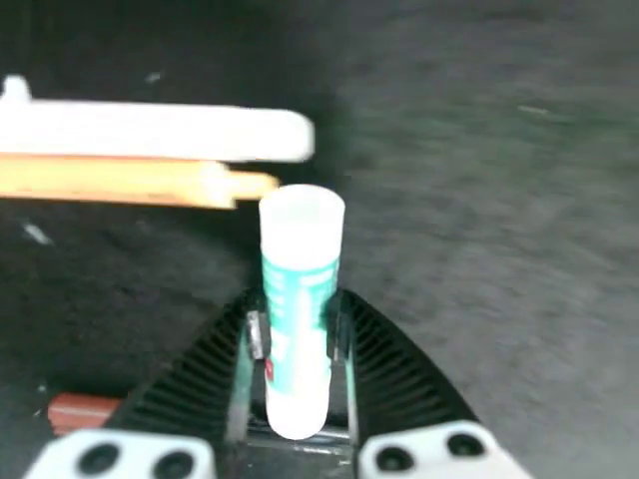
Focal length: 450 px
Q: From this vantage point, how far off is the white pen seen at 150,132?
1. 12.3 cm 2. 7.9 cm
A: 1. 12.3 cm
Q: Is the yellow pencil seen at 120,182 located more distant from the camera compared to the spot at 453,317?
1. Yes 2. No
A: 2. No
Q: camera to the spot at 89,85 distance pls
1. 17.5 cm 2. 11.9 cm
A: 2. 11.9 cm
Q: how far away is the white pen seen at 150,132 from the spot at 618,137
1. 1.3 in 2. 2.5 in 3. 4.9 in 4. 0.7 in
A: 3. 4.9 in
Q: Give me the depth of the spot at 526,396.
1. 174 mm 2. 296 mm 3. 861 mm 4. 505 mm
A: 1. 174 mm
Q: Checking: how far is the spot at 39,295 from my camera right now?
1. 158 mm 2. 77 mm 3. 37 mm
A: 1. 158 mm
